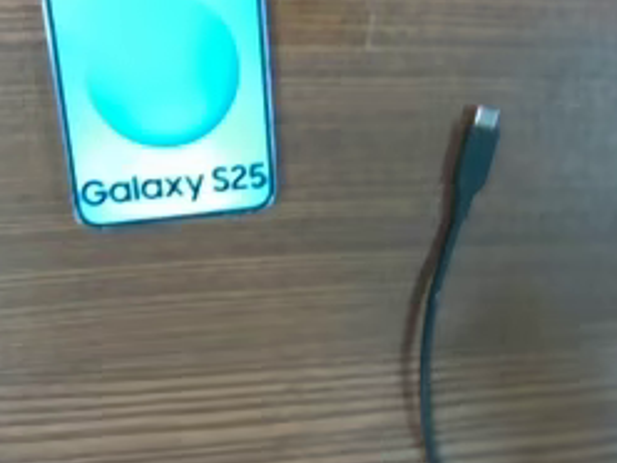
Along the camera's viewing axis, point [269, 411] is 316mm out.
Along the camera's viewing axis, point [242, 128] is 277mm out.
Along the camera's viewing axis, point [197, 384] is 306mm out.
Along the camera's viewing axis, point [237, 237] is 295mm out.
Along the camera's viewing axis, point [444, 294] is 321mm out.
